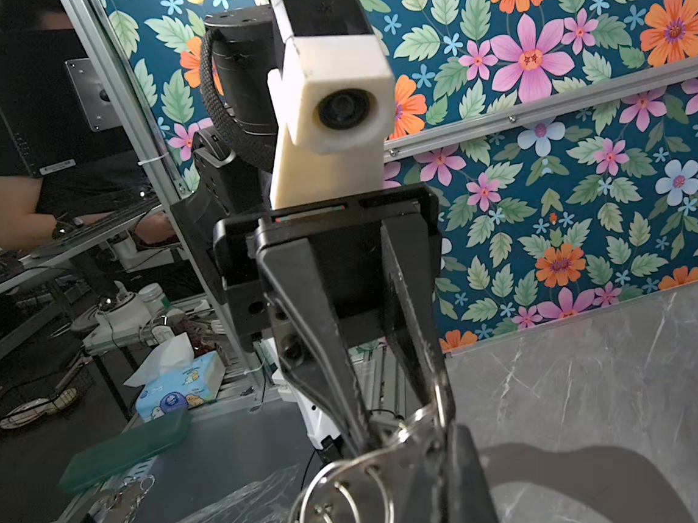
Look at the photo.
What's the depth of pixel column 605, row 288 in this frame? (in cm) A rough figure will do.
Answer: 78 cm
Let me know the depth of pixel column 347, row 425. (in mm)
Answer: 147 mm
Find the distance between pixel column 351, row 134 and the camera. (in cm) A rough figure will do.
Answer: 15 cm
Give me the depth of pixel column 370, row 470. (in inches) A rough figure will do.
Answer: 5 in
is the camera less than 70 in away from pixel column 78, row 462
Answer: yep
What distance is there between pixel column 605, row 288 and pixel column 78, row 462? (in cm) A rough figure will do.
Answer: 104 cm
